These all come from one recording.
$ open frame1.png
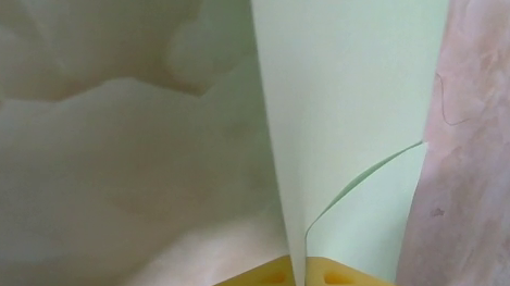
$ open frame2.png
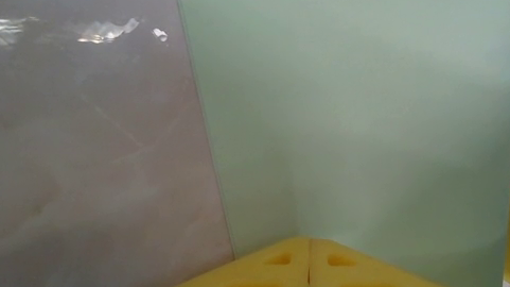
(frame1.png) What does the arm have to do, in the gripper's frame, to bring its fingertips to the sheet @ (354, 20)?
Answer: 12mm right, then 47mm up, then 42mm forward.
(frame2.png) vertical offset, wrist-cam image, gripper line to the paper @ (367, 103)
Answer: 36mm up.
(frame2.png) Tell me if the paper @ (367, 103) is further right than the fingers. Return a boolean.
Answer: True
